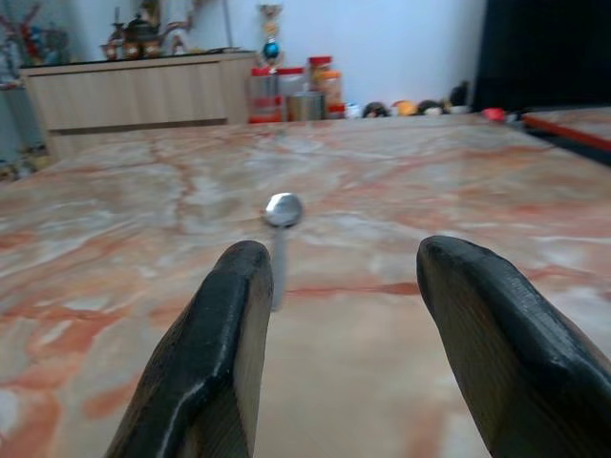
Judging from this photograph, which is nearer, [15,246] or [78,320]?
[78,320]

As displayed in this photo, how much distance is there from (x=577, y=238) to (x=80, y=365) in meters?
0.40

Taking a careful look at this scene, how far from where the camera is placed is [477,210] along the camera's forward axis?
16.16 inches

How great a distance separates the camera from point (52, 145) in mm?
1177

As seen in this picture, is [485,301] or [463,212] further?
[463,212]

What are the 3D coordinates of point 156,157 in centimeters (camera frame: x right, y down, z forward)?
(-27.9, -12.3, 72.8)

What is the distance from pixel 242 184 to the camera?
0.54 m

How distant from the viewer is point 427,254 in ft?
0.32

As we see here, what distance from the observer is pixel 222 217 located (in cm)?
43.5

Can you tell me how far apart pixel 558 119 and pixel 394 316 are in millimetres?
835

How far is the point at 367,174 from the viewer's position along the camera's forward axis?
1.800 ft

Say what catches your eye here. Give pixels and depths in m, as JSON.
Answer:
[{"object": "spoon", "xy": [283, 211], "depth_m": 0.404}]

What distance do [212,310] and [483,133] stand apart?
0.82 metres

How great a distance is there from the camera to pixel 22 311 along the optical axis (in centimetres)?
29.2

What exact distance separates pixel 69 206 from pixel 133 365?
356mm

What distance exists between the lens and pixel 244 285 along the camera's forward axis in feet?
0.24

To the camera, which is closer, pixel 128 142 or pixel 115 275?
pixel 115 275

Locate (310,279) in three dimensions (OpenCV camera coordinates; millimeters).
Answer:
(5, 44, 307)
